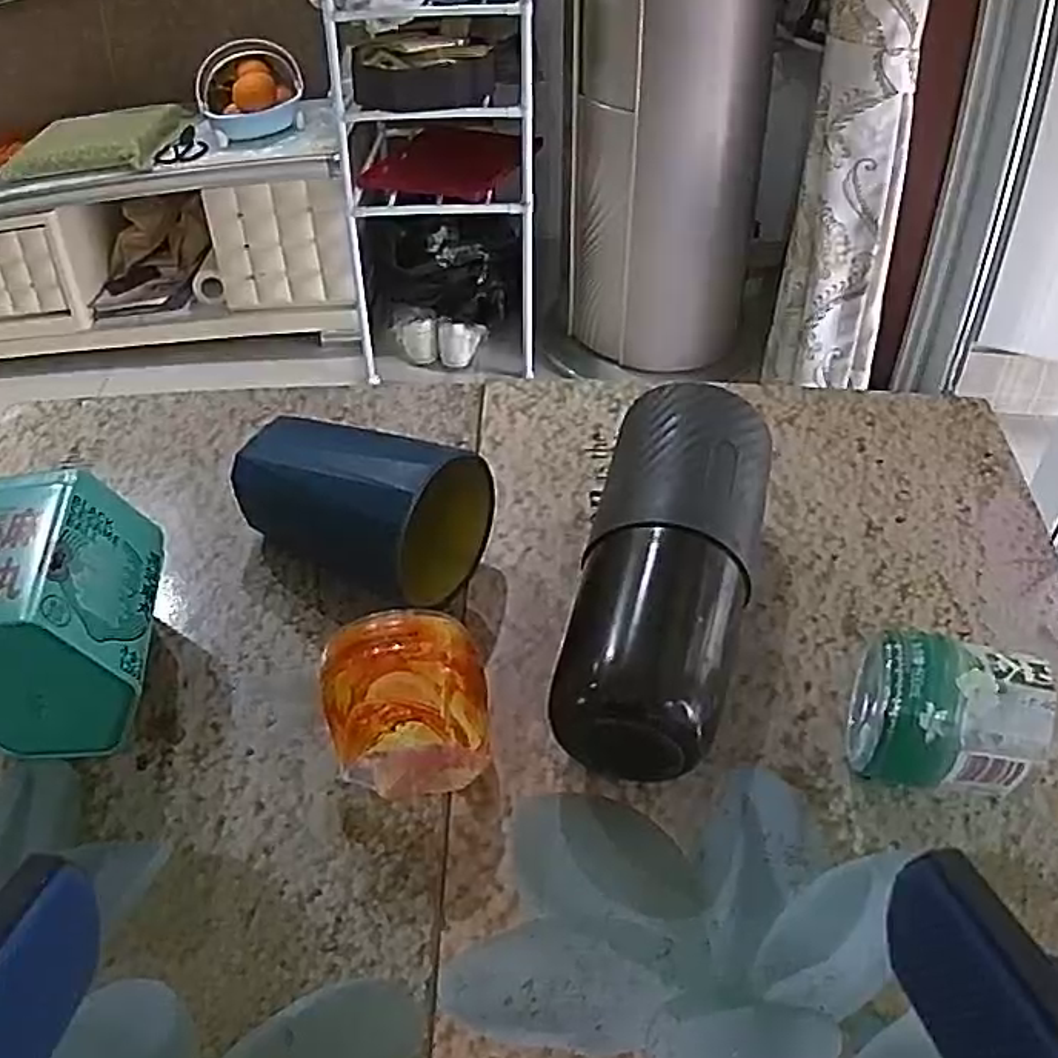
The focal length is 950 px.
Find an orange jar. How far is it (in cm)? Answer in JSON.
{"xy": [406, 697], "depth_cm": 35.0}
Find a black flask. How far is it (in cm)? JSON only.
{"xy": [657, 588], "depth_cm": 36.9}
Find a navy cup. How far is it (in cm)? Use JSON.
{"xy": [362, 502], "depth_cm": 41.3}
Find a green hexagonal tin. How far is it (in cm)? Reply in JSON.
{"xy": [39, 625], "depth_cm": 33.1}
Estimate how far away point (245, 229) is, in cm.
167.7
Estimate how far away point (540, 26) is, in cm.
137.4
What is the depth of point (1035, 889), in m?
0.343
